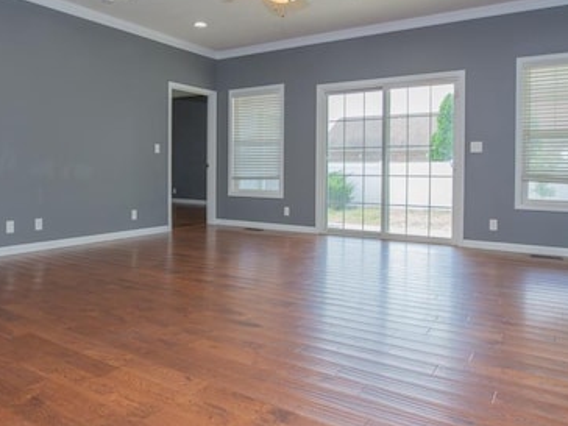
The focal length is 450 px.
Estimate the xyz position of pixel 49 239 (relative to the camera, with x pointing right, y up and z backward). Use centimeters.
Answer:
(-282, -30, -526)

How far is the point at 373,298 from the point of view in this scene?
3.54 meters

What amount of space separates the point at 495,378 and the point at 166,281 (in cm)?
268

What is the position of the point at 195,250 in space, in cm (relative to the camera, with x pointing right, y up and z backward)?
(-108, -43, -543)

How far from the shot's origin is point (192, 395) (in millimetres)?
2049

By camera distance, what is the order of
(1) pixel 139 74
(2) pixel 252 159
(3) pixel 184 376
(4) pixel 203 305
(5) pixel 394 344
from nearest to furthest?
(3) pixel 184 376 < (5) pixel 394 344 < (4) pixel 203 305 < (1) pixel 139 74 < (2) pixel 252 159

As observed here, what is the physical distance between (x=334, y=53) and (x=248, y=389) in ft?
17.9

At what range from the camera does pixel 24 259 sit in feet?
15.4

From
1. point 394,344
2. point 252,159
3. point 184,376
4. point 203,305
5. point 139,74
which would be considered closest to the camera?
point 184,376

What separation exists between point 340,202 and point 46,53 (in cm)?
435

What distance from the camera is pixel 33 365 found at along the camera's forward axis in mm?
2290

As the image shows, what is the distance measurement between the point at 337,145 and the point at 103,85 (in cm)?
338

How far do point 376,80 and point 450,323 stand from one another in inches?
160

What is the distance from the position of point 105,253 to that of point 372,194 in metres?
3.61

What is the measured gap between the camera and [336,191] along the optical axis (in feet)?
22.0

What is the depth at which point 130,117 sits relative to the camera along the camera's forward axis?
240 inches

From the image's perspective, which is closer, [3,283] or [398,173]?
[3,283]

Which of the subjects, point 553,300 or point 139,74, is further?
point 139,74

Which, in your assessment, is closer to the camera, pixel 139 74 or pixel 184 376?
pixel 184 376

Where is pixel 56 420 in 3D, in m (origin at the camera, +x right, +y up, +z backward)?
(-0.91, -0.82, -1.82)

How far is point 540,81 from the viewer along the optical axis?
5246 millimetres

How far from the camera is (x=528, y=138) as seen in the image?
17.6ft

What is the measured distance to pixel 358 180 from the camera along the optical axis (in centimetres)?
649
